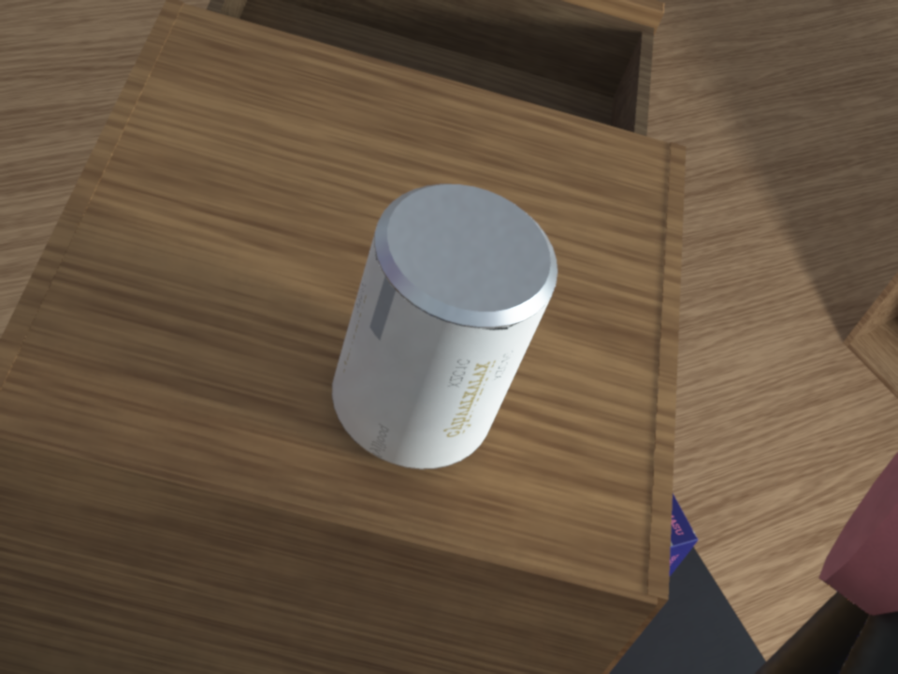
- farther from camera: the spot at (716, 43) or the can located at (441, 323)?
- The spot at (716, 43).
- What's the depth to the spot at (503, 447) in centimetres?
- About 58cm.
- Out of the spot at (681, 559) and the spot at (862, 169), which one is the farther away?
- The spot at (862, 169).
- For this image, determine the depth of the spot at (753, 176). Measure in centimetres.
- About 263cm.
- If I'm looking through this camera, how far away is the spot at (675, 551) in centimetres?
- About 92cm.
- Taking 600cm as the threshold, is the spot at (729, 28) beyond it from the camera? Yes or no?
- No.
